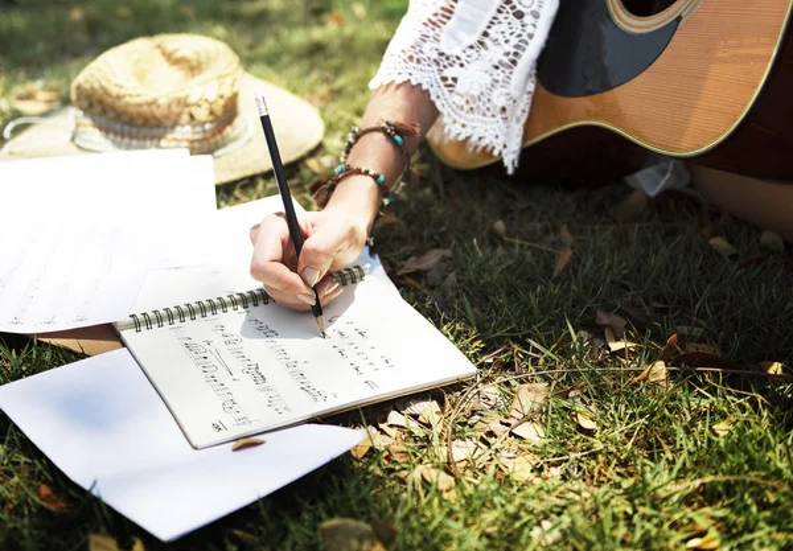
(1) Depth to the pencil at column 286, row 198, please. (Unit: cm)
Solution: roughly 84.6cm
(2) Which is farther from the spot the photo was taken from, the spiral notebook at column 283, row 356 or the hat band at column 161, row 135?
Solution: the hat band
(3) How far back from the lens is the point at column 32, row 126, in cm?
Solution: roughly 123.6cm
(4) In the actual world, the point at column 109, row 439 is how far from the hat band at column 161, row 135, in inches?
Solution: roughly 17.4in
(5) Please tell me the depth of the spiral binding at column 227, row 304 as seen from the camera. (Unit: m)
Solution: roughly 0.882m
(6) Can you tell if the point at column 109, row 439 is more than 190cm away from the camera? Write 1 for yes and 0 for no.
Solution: 0
